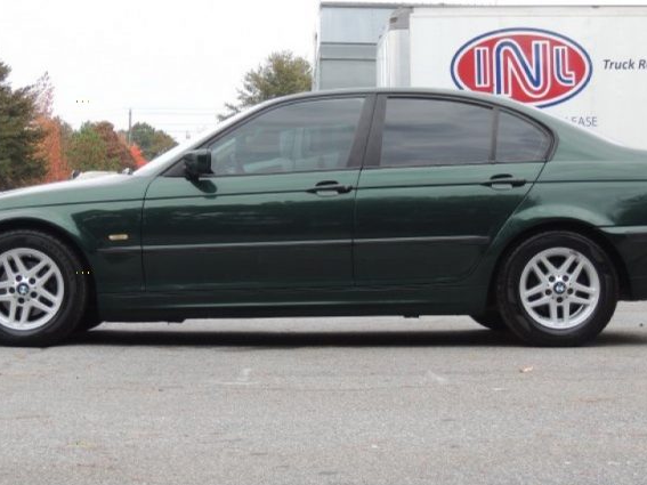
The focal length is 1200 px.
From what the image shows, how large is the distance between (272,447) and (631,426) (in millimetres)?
1435

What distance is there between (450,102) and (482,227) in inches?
33.1

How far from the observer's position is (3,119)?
5947cm

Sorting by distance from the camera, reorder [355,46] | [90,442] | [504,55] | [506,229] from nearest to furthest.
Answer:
[90,442]
[506,229]
[504,55]
[355,46]

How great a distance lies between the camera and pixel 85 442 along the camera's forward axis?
4.47 meters

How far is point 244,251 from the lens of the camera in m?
6.94

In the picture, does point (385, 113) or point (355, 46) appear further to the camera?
point (355, 46)

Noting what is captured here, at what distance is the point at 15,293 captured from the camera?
7.07 metres

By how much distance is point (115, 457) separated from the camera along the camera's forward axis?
424 centimetres

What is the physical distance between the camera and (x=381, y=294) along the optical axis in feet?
22.9

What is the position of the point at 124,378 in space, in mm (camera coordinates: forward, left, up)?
(5964, 989, -676)

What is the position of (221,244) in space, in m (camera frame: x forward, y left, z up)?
(6.95, 0.59, -0.01)

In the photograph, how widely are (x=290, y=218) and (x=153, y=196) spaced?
2.70 feet

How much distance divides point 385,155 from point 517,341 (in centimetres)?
142

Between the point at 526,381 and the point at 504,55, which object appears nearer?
the point at 526,381

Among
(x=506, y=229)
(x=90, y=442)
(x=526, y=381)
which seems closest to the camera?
(x=90, y=442)

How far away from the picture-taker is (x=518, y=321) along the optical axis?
6961 mm

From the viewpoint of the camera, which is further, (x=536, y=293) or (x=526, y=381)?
(x=536, y=293)

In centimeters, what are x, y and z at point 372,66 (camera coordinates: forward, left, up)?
(2765, -114, 407)

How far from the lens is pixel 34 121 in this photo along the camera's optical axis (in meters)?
65.3

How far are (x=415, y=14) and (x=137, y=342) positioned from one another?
7.01 metres

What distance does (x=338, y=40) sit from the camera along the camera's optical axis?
27.6 metres

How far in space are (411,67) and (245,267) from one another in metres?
6.71
